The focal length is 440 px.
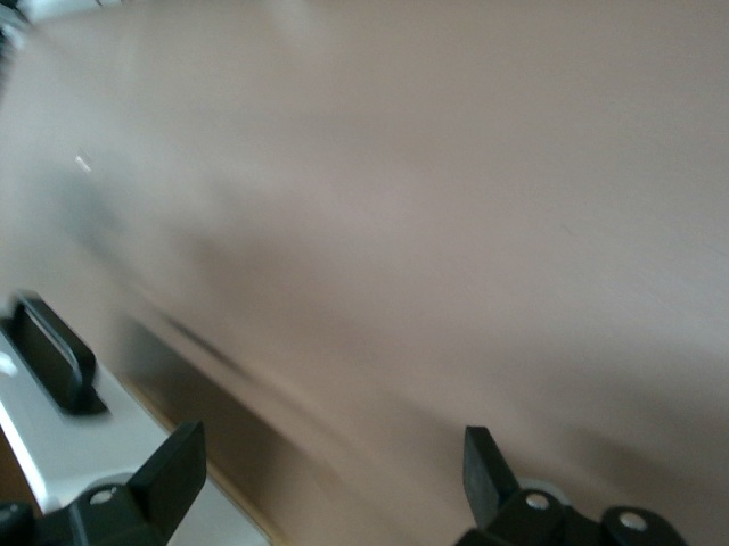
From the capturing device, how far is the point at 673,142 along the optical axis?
209 mm

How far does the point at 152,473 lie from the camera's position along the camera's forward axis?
0.116 m

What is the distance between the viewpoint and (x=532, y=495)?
0.107 metres

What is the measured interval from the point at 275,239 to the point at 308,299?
0.228 ft

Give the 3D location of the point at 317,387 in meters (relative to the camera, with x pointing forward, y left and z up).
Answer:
(0.323, 0.037, -0.083)

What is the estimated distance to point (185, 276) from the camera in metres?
0.465

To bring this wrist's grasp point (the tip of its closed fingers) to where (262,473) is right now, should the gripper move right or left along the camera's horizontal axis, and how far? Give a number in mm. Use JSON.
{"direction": "left", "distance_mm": 72}

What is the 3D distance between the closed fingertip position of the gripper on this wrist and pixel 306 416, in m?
0.172

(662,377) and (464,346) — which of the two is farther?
(464,346)

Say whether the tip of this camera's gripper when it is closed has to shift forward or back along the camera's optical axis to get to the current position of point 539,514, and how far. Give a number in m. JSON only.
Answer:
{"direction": "back", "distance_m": 0.064}

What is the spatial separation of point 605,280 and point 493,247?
0.201 ft

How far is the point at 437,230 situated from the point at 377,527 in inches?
7.61

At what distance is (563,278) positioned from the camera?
0.752 ft

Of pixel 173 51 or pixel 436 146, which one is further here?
pixel 173 51

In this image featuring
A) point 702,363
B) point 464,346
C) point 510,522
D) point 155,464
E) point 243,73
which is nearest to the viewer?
point 510,522

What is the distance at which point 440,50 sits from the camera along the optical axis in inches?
11.61

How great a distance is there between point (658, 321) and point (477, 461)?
0.129m

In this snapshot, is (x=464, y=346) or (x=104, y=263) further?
(x=104, y=263)

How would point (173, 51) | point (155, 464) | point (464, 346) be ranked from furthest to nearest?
point (173, 51) > point (464, 346) > point (155, 464)

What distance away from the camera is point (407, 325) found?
282 mm

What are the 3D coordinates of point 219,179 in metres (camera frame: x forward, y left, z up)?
(0.445, 0.150, 0.097)

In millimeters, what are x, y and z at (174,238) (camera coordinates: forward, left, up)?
(486, 213, 41)

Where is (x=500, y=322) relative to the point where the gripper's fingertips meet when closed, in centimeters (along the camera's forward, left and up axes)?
(8.3, -8.5, 3.3)

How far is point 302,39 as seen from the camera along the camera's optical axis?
0.380m

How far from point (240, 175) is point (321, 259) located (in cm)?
14.4

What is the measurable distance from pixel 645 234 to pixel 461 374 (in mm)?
120

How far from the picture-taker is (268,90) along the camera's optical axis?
1.320 ft
